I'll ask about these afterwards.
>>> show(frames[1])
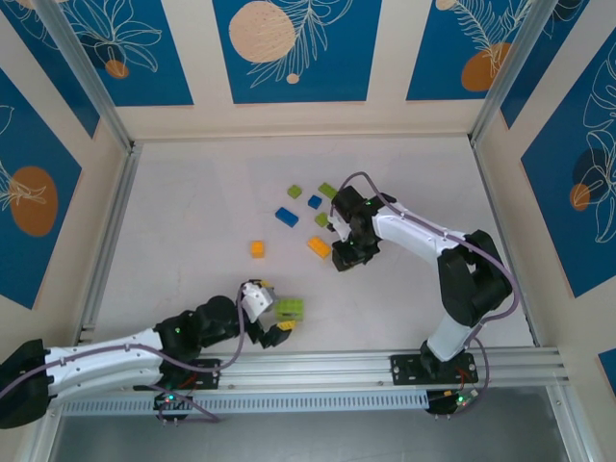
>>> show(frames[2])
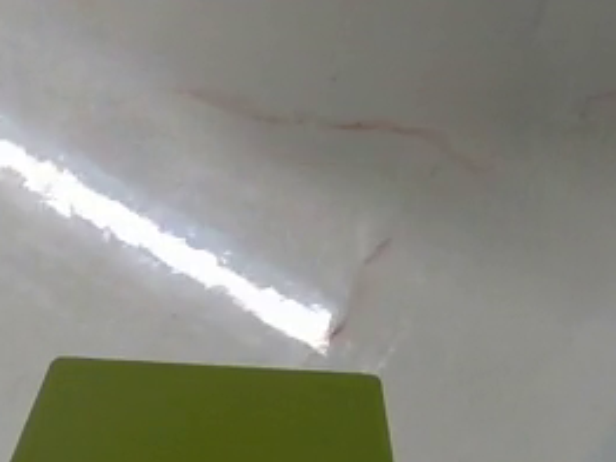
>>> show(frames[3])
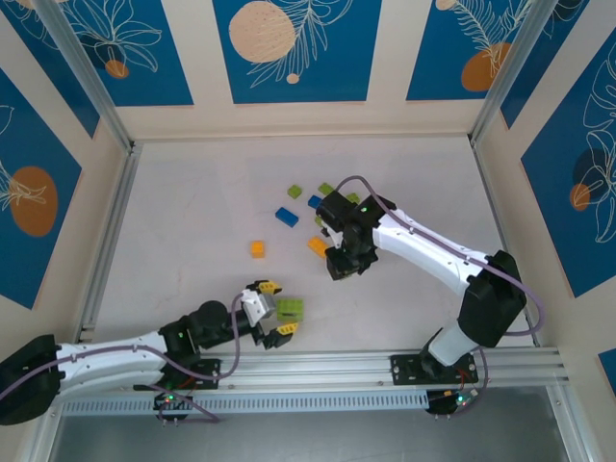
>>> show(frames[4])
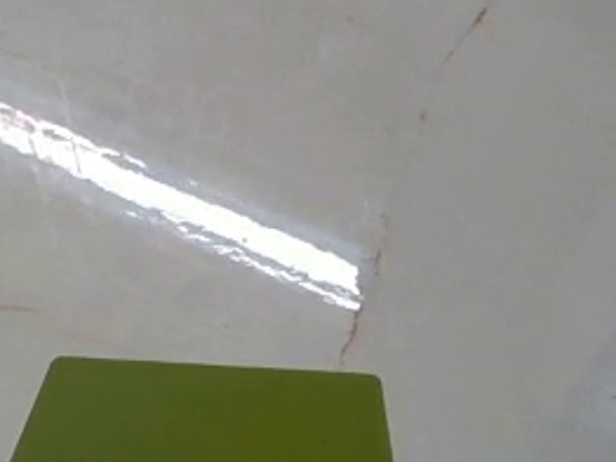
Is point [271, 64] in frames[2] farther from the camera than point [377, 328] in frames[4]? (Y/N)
N

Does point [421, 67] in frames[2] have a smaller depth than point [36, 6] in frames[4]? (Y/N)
Y

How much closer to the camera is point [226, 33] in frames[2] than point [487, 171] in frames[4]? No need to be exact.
8 cm

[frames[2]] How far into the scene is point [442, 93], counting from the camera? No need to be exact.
13 cm

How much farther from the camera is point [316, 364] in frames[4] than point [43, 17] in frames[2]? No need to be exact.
10 cm

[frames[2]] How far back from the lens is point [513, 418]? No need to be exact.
15 cm

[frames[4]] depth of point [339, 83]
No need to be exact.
20 cm

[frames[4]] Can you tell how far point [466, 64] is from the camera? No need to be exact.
20 cm

